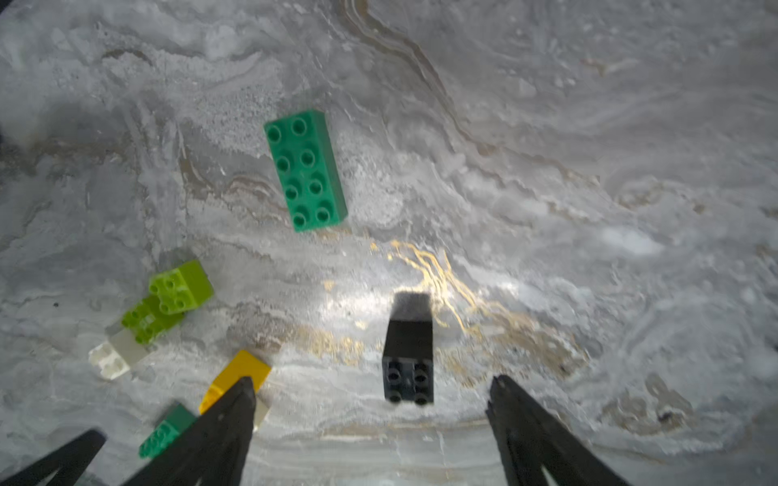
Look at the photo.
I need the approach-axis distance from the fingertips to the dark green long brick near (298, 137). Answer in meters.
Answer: 0.102
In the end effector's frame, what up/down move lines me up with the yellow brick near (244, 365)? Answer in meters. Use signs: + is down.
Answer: 0.104
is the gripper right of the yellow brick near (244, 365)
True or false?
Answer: True.
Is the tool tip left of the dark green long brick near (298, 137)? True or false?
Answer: False.
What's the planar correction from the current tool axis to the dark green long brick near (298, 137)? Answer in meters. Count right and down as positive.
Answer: (-0.047, -0.066)
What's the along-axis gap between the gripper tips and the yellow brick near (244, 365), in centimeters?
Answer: 9.6
